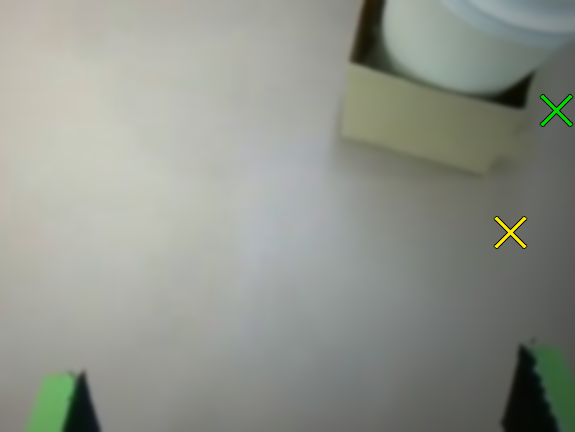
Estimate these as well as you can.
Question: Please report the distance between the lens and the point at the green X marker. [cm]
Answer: 39.7 cm.

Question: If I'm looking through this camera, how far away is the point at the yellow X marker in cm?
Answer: 38.1 cm.

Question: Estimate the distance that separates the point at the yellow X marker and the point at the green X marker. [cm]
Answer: 7.9 cm.

